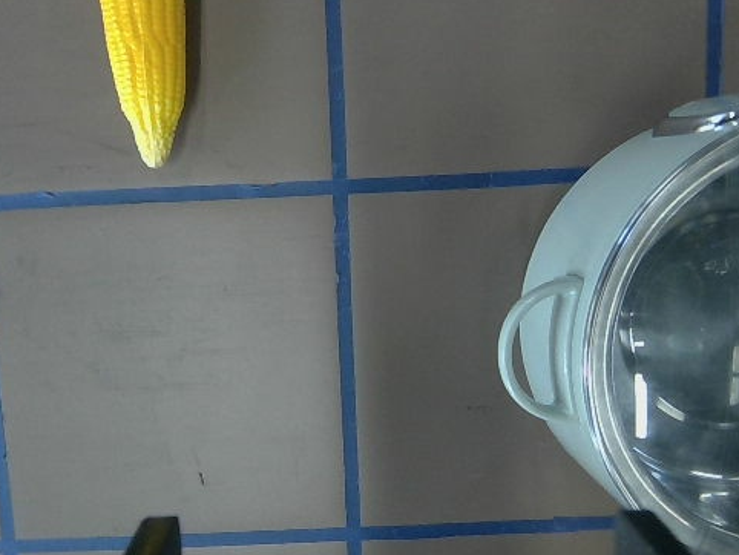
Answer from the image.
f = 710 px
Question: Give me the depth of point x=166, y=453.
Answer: 480 millimetres.

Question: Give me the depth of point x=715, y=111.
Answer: 363 millimetres.

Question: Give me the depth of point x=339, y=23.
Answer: 448 millimetres.

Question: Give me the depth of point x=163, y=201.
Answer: 459 millimetres.

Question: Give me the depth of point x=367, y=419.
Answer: 482 millimetres.

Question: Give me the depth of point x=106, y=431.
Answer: 477 millimetres.

